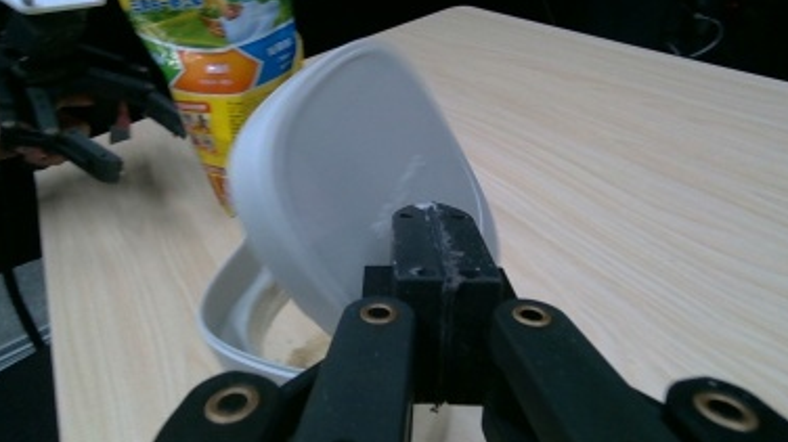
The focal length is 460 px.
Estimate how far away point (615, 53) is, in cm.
49.9
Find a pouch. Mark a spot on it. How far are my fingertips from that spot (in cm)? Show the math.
Where the fingertips would meet: pixel (419, 231), depth ≈ 11.2 cm
Pouch: pixel (216, 36), depth ≈ 26.9 cm
Ahead = object depth - fingertip depth = 26.9 - 11.2 = 15.7 cm
Right of the fingertips ≈ -10.7 cm
Down from the fingertips ≈ -10.6 cm
Total distance = √(ahead² + right² + down²) = √(15.7² + (-10.7)² + (-10.6)²) = 21.8 cm
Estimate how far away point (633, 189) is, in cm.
32.2
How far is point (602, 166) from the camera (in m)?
0.347
